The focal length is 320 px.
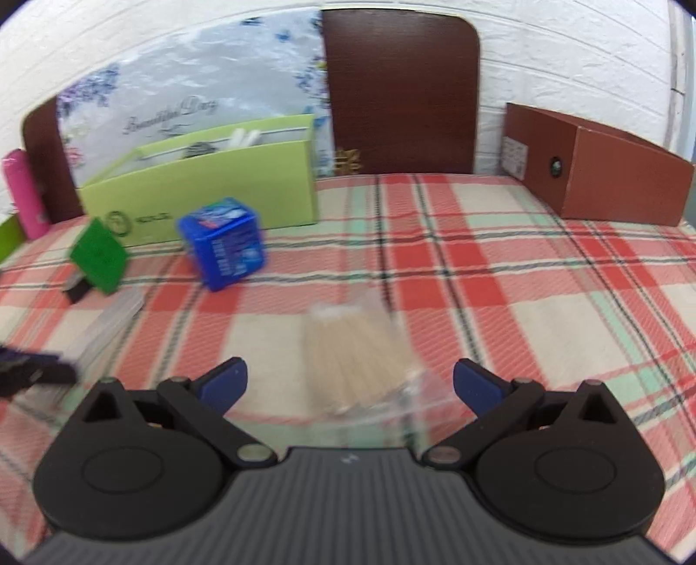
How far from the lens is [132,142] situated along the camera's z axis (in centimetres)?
39.5

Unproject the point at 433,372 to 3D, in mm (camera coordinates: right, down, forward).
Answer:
(50, 54, 180)

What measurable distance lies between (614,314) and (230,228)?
31.6cm

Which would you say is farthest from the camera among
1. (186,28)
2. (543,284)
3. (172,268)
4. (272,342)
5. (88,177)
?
(88,177)

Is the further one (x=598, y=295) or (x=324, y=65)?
(x=324, y=65)

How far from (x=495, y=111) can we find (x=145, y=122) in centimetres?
53.5

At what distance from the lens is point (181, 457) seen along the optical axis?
0.049m

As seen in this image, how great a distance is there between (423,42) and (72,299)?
51.5 cm

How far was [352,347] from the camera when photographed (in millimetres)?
191

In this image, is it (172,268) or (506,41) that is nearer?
(172,268)

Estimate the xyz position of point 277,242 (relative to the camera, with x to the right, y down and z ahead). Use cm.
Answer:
(-6.7, -3.7, 30.3)

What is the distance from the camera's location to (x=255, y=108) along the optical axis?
386mm

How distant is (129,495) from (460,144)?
48.6 cm

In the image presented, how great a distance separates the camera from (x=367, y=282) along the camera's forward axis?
0.250 m

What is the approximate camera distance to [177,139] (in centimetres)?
38.8

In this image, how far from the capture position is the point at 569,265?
0.249m

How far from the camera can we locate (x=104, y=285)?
24.4cm
